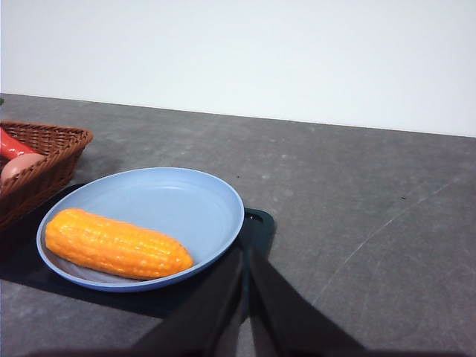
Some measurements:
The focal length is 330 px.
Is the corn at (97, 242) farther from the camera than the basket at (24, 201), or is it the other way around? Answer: The basket is the more distant one.
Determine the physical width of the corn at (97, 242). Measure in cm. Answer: Approximately 4.4 cm.
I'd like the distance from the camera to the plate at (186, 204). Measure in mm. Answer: 399 mm, roughly.
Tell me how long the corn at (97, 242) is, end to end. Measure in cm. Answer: Roughly 13.0 cm.
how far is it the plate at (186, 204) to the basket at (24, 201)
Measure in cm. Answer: It comes to 17.4 cm.
